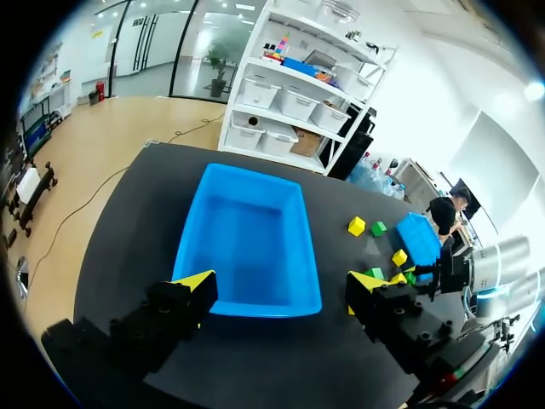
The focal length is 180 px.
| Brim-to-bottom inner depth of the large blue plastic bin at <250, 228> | 6.8 cm |
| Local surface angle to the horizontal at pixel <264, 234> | 0 deg |
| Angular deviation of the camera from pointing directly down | 47 deg |
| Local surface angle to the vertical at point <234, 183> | 2 deg |
